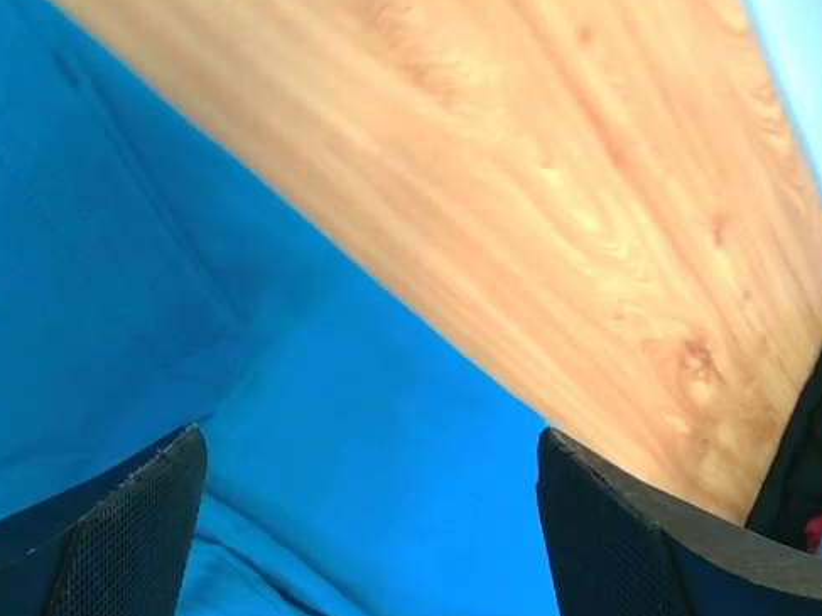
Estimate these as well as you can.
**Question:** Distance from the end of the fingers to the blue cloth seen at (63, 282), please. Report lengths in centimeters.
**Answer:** I estimate 8.6cm.

